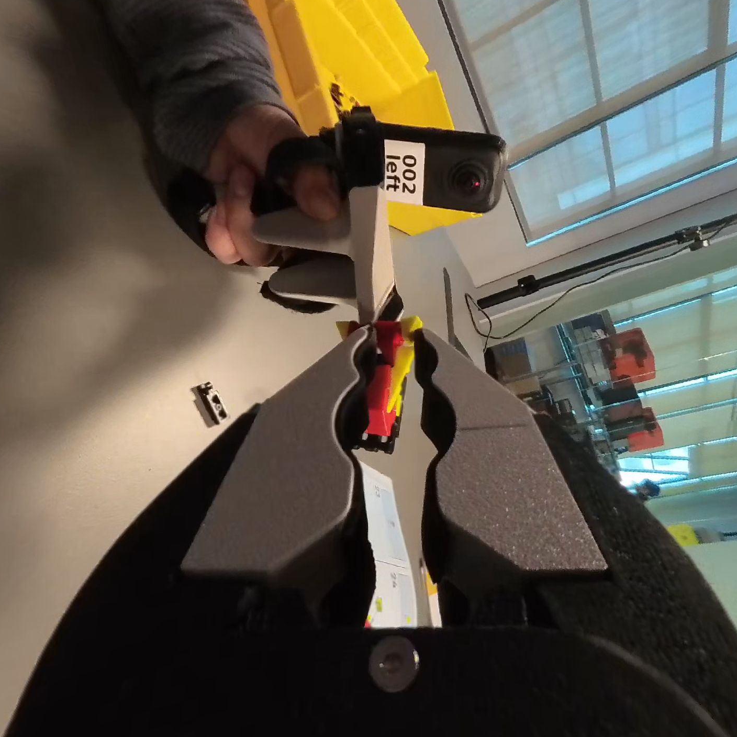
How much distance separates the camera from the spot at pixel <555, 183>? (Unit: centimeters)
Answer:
306.3cm.
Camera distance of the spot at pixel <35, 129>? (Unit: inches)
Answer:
7.4in.
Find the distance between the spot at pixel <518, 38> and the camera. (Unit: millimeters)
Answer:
2408mm.
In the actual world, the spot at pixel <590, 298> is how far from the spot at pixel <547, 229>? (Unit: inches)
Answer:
26.6in.
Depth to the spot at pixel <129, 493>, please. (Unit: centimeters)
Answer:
17.7cm.
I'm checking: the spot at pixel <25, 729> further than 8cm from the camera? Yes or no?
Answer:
No.
